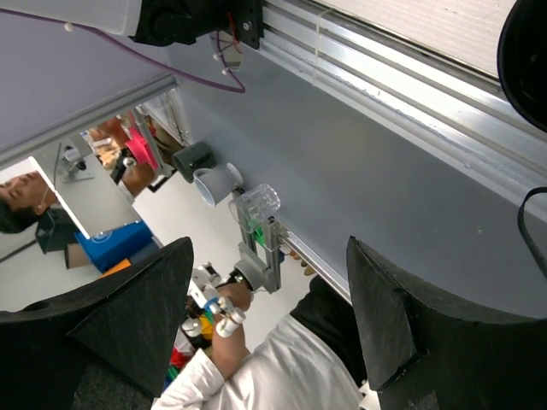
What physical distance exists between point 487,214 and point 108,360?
14.96 inches

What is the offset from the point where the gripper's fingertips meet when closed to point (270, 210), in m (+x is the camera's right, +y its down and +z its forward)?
(-0.016, -0.002, 0.607)

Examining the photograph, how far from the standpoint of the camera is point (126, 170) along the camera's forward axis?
1423mm

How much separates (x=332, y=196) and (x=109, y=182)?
751 millimetres

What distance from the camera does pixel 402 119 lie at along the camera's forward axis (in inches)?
14.58

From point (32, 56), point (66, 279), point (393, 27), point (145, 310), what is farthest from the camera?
point (66, 279)

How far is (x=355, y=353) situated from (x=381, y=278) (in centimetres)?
103.6

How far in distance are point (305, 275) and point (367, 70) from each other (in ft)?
6.46

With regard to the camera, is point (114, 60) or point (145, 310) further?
point (114, 60)

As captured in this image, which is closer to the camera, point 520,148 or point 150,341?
point 150,341

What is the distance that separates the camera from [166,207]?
2.63 m

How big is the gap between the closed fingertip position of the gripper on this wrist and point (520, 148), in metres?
0.27

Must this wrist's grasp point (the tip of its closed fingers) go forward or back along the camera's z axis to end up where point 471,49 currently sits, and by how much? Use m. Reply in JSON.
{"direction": "forward", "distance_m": 0.129}

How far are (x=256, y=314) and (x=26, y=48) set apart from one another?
1.83 m

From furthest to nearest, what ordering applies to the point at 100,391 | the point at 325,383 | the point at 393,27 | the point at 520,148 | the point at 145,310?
the point at 325,383 > the point at 393,27 > the point at 520,148 > the point at 145,310 > the point at 100,391

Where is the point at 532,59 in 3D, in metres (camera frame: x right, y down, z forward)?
(0.161, -0.092, 0.212)

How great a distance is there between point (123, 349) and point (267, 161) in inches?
24.16

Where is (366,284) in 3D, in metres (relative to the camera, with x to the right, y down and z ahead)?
(0.029, 0.027, 0.111)

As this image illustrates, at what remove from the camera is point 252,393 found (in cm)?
81.9

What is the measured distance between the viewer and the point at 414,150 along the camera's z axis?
1.251 feet

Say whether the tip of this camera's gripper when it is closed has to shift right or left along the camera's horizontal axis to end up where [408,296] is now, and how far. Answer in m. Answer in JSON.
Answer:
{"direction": "right", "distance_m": 0.037}

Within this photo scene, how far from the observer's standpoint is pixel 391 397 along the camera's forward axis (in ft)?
0.29

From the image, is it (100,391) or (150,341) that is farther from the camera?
(150,341)

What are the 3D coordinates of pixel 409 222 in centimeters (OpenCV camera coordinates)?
(17.7, 2.6, 45.7)

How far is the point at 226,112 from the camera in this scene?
705 mm

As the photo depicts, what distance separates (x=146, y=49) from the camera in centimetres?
76.7

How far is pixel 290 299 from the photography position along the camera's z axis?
7.062ft
